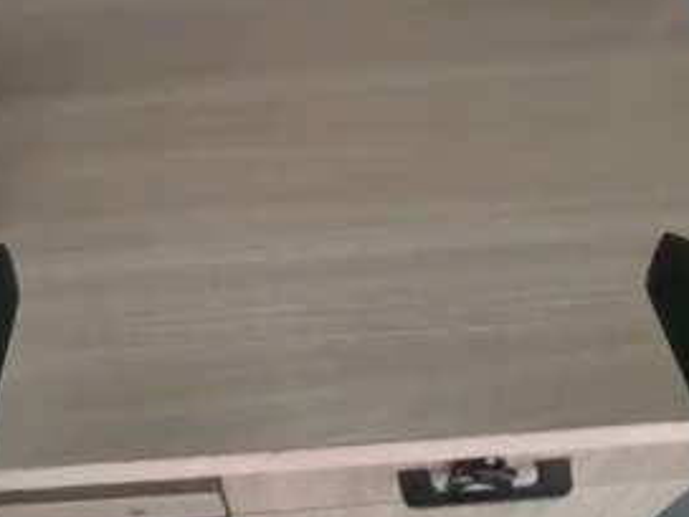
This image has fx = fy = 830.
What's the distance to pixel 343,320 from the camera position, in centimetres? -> 45.1 cm
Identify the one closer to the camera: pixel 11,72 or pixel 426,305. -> pixel 426,305
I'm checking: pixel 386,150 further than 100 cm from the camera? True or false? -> false
